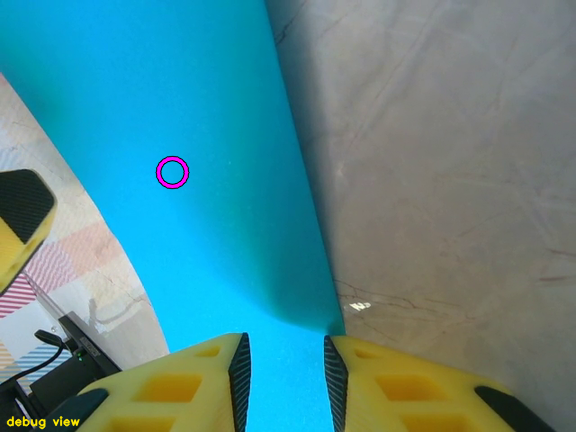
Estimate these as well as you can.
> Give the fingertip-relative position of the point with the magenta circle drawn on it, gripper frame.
Go 3.4 cm left, 3.9 cm up and 2.9 cm forward.
